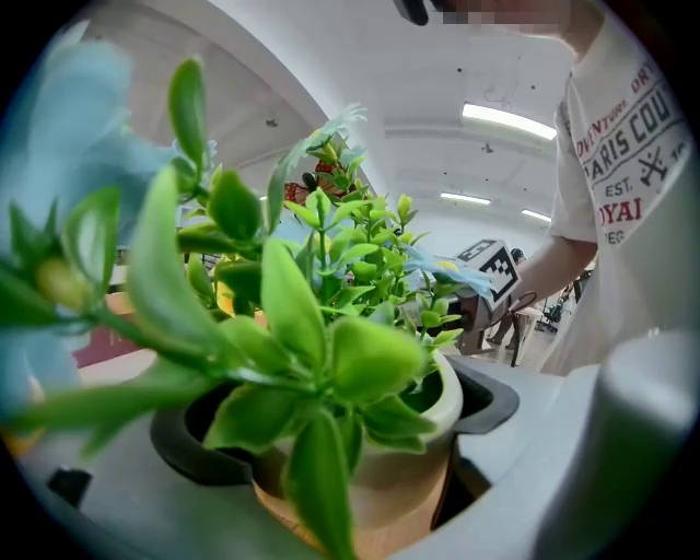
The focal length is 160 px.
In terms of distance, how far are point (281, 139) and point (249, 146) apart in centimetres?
86.4

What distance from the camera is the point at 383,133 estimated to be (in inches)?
94.76

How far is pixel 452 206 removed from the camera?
3959 mm

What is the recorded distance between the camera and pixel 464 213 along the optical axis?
378.4 cm

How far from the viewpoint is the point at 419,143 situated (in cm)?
250.6

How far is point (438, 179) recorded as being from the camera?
3466 mm

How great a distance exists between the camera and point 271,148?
115.58 inches

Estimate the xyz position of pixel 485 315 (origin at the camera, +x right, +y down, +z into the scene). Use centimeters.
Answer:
(16.8, 4.2, 16.5)

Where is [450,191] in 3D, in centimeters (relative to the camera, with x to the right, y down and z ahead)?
(278.8, -241.6, 374.4)

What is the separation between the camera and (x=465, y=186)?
3.319m

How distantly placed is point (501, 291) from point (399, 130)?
3.568 metres

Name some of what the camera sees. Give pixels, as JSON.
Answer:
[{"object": "pot", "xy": [410, 461]}]

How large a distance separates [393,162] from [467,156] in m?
1.609

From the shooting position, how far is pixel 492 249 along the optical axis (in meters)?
0.159
